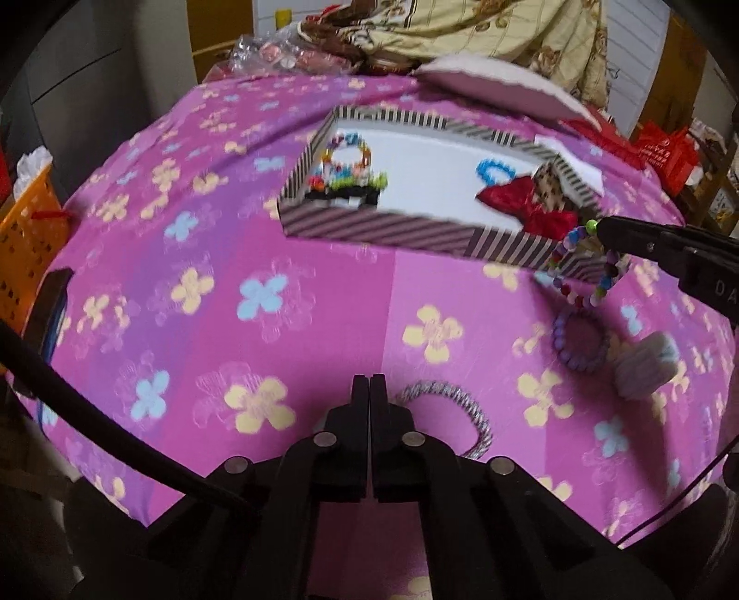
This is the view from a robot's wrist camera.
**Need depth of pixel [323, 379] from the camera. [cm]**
Looks like 16.5cm.

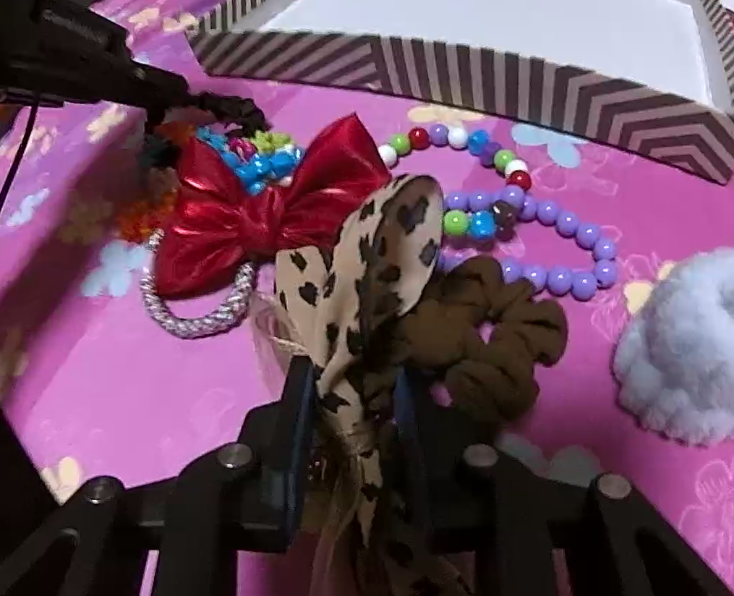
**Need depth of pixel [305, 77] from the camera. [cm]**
Looks like 23.2cm.

